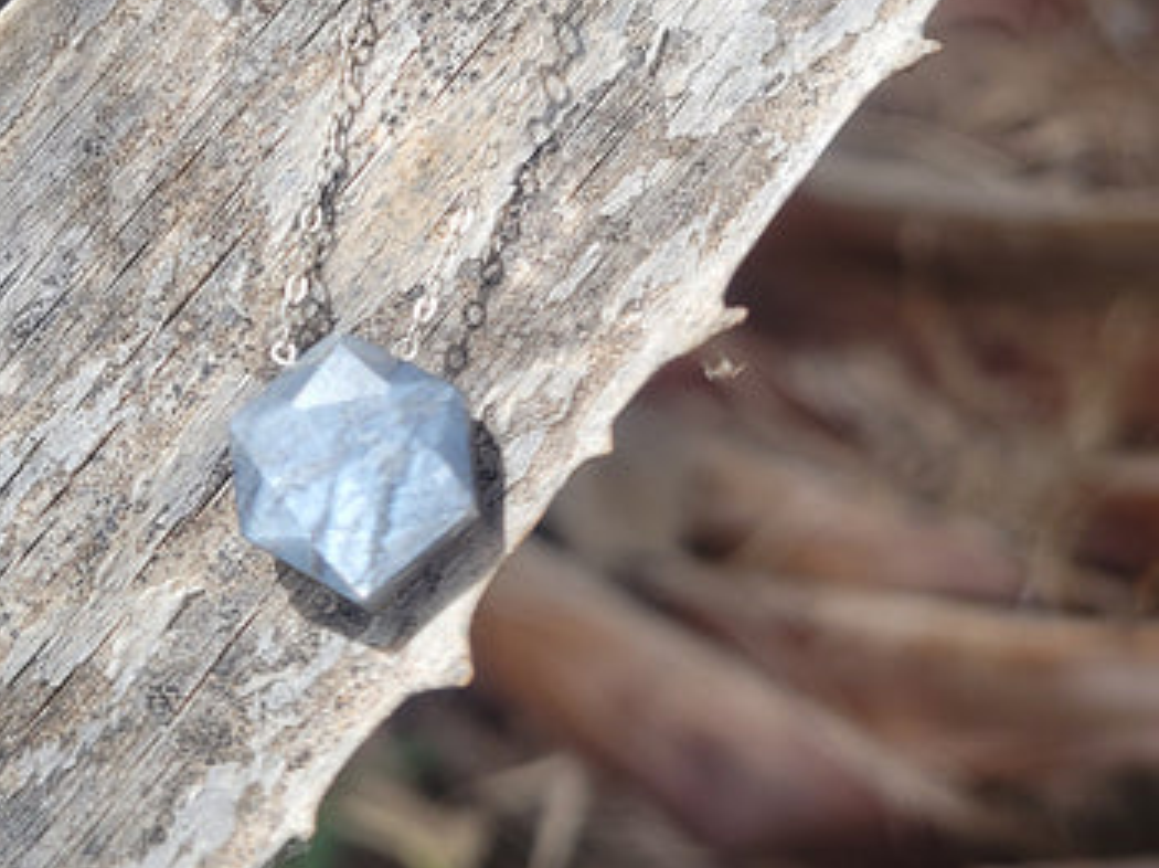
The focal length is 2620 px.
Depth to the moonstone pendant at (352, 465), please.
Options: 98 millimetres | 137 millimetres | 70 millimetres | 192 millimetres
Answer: 137 millimetres
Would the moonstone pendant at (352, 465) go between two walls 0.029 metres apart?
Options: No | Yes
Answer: Yes
